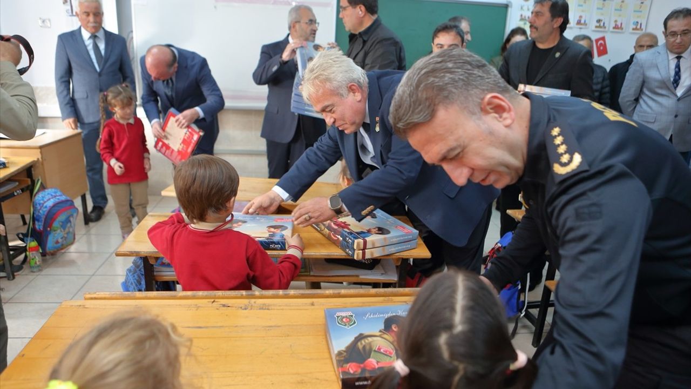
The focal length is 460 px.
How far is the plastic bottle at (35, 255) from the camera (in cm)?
341.0
